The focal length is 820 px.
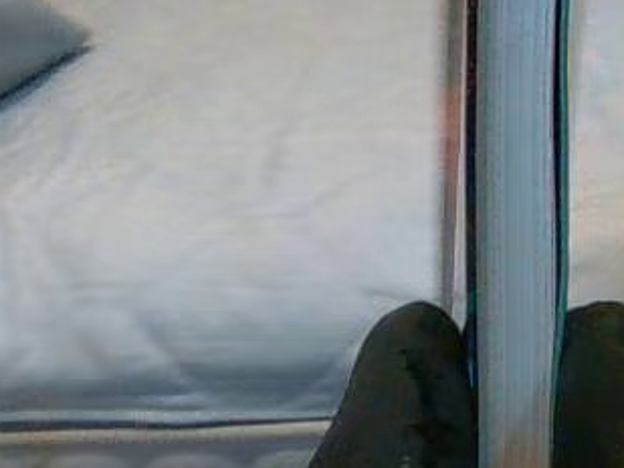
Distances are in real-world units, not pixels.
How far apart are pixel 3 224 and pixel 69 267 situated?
7.8 centimetres

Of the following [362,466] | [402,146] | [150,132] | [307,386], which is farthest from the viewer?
[150,132]

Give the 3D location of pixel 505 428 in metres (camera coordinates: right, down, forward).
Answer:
(0.018, 0.018, 0.074)

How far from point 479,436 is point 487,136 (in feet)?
0.09

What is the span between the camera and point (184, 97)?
0.69 meters

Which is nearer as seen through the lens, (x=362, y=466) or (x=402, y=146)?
(x=362, y=466)

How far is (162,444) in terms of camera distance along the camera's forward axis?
50.0cm

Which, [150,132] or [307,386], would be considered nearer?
[307,386]

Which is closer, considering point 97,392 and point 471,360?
point 471,360

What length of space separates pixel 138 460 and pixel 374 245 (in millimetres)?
194

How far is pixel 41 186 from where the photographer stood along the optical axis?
2.001ft

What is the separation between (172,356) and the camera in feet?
1.59

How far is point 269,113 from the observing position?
632 millimetres

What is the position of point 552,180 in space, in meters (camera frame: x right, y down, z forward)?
(0.022, -0.005, 0.074)

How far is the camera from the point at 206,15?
33.72 inches

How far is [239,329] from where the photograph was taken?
1.565 feet

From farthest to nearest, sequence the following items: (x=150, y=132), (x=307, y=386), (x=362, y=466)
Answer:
(x=150, y=132), (x=307, y=386), (x=362, y=466)

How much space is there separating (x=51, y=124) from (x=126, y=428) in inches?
11.67

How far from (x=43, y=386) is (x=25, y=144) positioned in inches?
9.34

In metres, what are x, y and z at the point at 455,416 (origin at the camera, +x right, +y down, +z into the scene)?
(0.013, 0.016, 0.072)

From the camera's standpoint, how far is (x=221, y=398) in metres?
0.48

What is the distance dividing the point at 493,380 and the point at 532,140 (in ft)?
0.07

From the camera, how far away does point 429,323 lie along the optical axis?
0.09 meters
